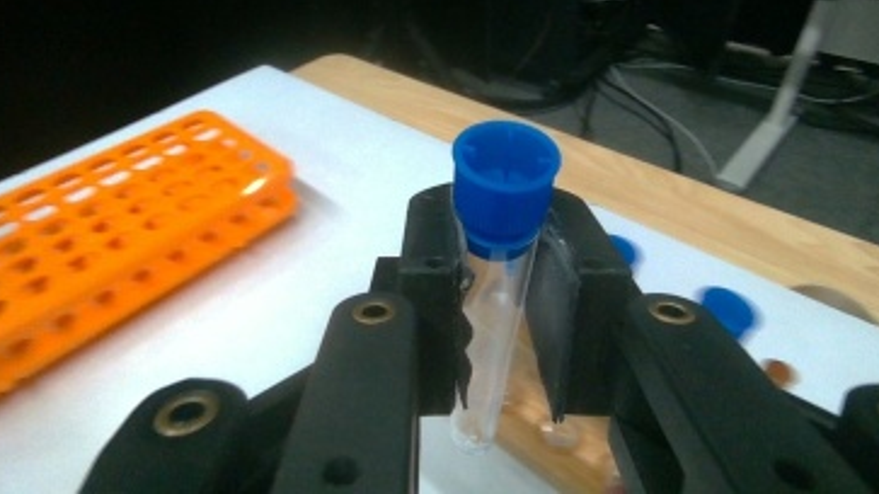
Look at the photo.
The orange tube rack at pixel (56,257) sits toward which compass direction, east or west, if this photo was taken with the camera level and looking south?
A: west B: east
B
To drag the orange tube rack at pixel (56,257) toward the middle of the image, which side of it do you hold, left or right?
A: right B: left
A
